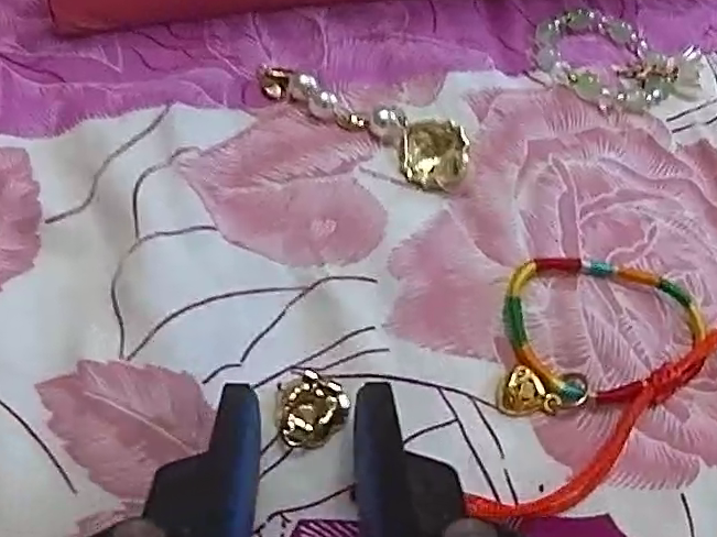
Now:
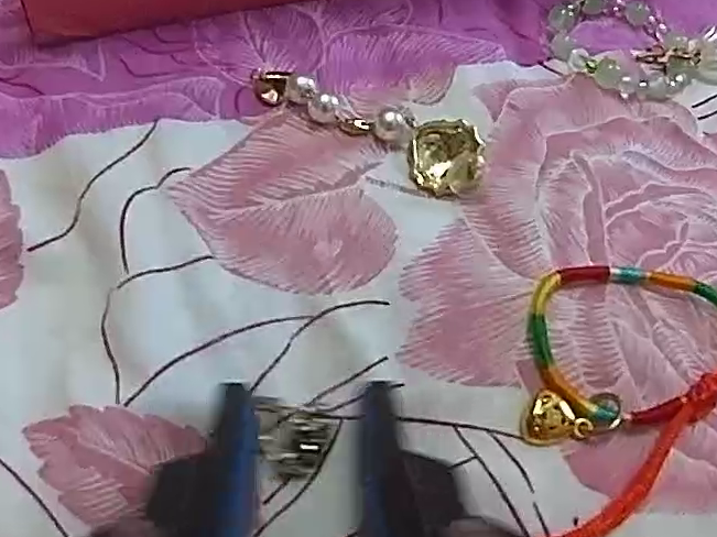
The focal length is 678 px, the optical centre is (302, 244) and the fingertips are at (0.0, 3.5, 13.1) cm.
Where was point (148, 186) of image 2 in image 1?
[159, 164]
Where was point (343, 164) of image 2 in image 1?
[339, 154]
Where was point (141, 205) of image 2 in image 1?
[153, 181]
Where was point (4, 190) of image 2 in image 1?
[26, 167]
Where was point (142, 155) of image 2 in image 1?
[155, 137]
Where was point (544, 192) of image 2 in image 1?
[523, 190]
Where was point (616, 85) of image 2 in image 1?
[595, 97]
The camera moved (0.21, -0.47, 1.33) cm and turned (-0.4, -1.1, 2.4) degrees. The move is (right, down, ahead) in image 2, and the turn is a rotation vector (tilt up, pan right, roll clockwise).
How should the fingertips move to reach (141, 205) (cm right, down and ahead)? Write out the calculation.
Same point in image 1: (153, 181)
Lens distortion: small
With the camera's turn undone = (153, 181) rotated by (0.4, 1.1, -2.4) degrees = (164, 182)
Parallax in x = 164 - 141 = 23 px
Pixels from centre = 164 - 302 = -138 px
Depth = (focal length * move right - pixels from centre * move ahead) / parallax = (678 * 0.21 - (-138) * 1.33) / 23 = (142.38 - (-183.54)) / 23 = 325.92 / 23 = 14.2 cm
Right of the camera = (x - centre x) * depth / focal length = (141 - 302) * 14.2 / 678 = -3.4 cm
Down from the camera = (y - centre y) * depth / focal length = (205 - 244) * 14.2 / 678 = -0.8 cm
From the fingertips = (right, down, depth) - fingertips = (-3.4, -0.8, 14.2) - (0.0, 3.5, 13.1) = (-3.4, -4.3, 1.1) cm
Between the fingers? no
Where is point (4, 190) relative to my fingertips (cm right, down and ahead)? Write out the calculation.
Same point in image 1: (26, 167)
Lens distortion: significant, but it mostly cancels in the depth
With the camera's turn undone = (26, 167) rotated by (0.4, 1.1, -2.4) degrees = (38, 174)
Parallax in x = 38 - 4 = 34 px
Pixels from centre = 38 - 302 = -264 px
Depth = (focal length * move right - pixels from centre * move ahead) / parallax = (678 * 0.21 - (-264) * 1.33) / 34 = (142.38 - (-351.12)) / 34 = 493.5 / 34 = 14.5 cm
Right of the camera ~ -6.8 cm
Down from the camera ~ -1.2 cm
From the fingertips = (right, down, depth) - fingertips = (-6.8, -1.2, 14.5) - (0.0, 3.5, 13.1) = (-6.8, -4.7, 1.4) cm
Between the fingers? no
